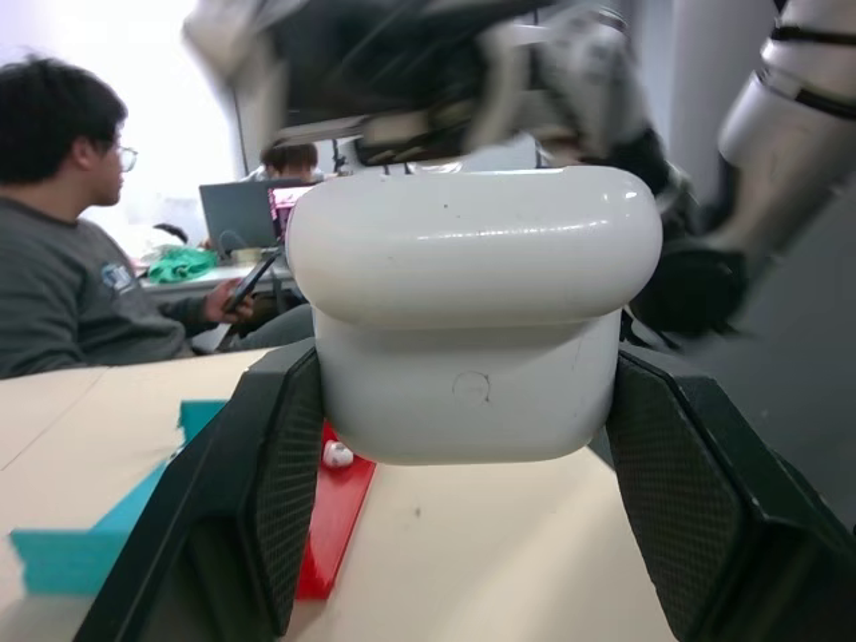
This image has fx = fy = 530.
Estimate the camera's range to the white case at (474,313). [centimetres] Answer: 7.7cm
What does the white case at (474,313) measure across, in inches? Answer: 2.0in
